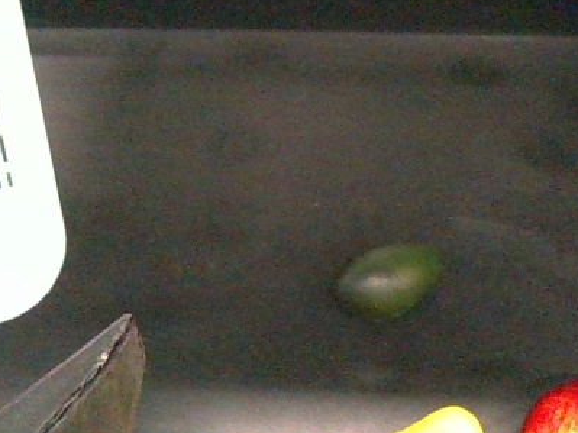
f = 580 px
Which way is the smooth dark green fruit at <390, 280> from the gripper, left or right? Right
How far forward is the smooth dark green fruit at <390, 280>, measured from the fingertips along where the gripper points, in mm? 288 millimetres
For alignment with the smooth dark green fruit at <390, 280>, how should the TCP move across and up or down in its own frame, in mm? 48 millimetres right, 213 millimetres down
